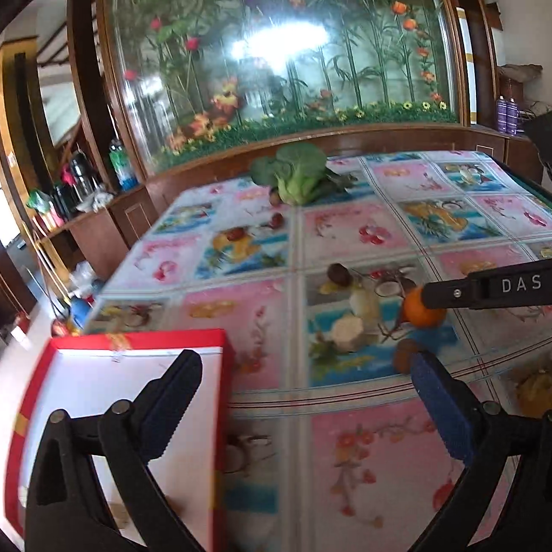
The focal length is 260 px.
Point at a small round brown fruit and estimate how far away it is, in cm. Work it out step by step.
Pixel: (337, 273)
Endpoints: (328, 267), (351, 283)
Span in pixels = √((351 - 328)² + (283 - 267)²) = 28 px
Actual span ≈ 2.7 cm
Distance from the camera = focal length · actual span / span in pixels = 260 · 2.7 / 28 = 25.1 cm
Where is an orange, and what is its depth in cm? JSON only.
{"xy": [422, 317], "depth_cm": 18.2}
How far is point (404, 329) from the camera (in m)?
0.20
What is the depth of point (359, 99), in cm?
106.1
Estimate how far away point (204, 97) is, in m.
0.98
